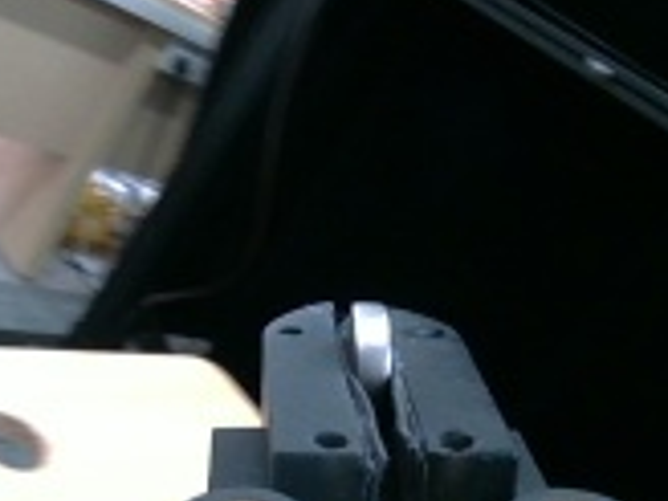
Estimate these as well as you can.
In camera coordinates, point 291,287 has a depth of 158.5 cm.
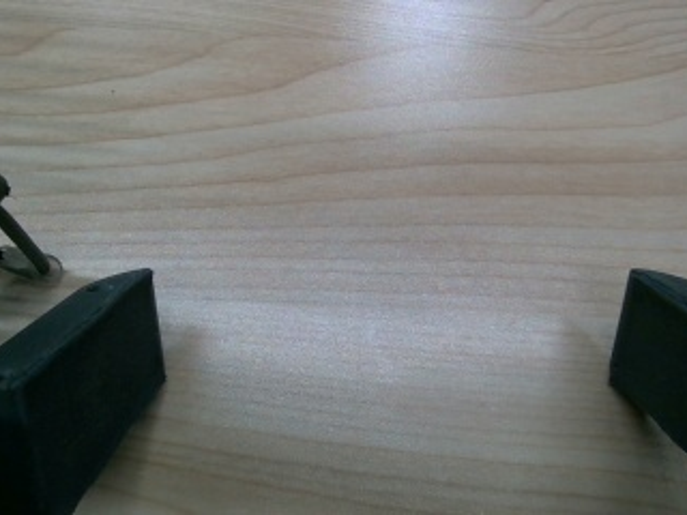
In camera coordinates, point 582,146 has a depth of 14.9 cm.
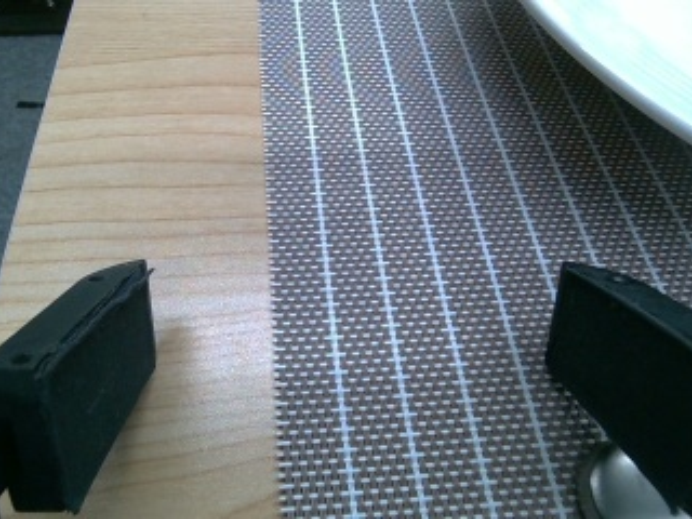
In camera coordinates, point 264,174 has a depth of 12.0 cm.
